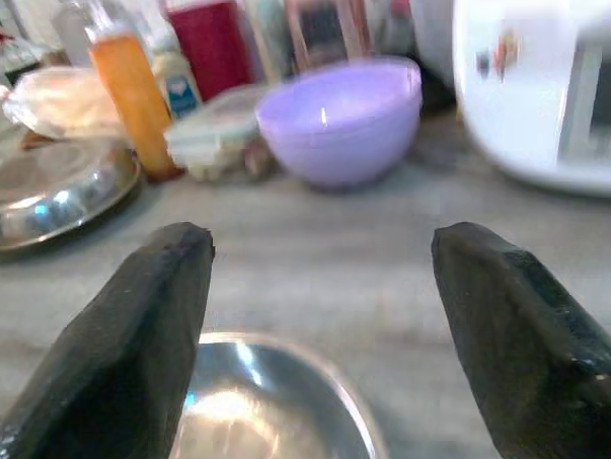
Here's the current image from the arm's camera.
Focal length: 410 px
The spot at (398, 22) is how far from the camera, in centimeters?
Looks like 45 cm.
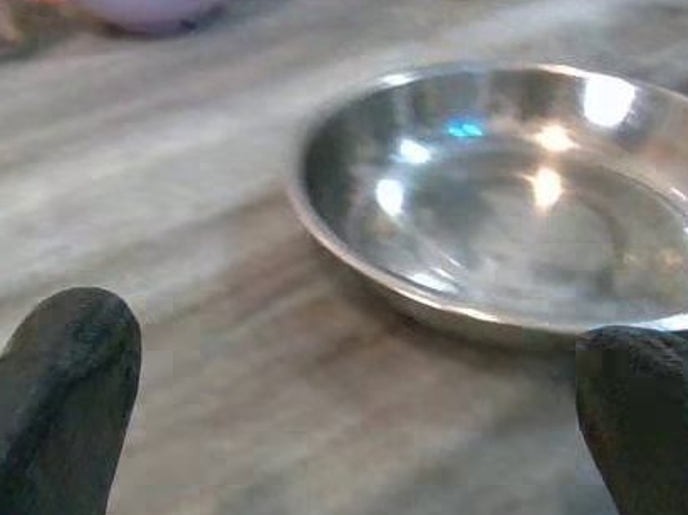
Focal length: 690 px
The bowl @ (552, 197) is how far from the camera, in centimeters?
Looks like 25 cm.
